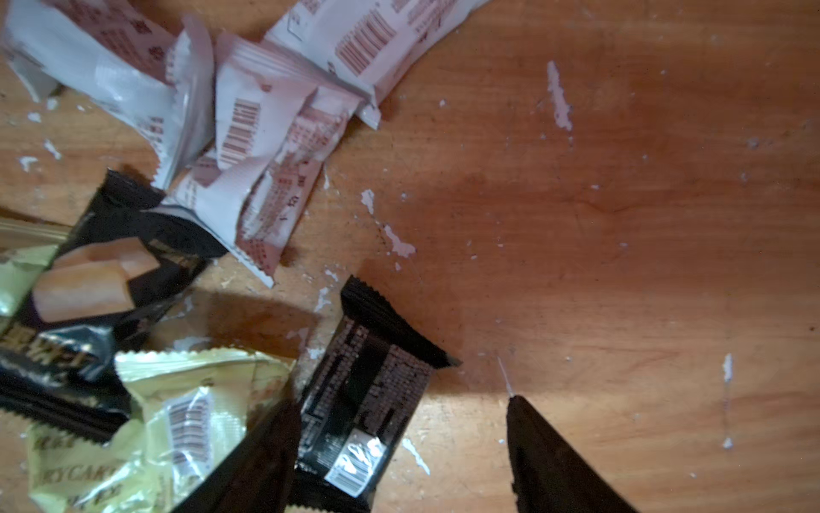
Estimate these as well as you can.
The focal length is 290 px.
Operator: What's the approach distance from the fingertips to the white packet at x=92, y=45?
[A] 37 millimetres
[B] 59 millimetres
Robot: [A] 37 millimetres
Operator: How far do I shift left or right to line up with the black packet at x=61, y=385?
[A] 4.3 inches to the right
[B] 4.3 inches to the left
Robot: [B] 4.3 inches to the left
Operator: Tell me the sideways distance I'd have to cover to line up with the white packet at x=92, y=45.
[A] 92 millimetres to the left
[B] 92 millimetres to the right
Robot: [A] 92 millimetres to the left
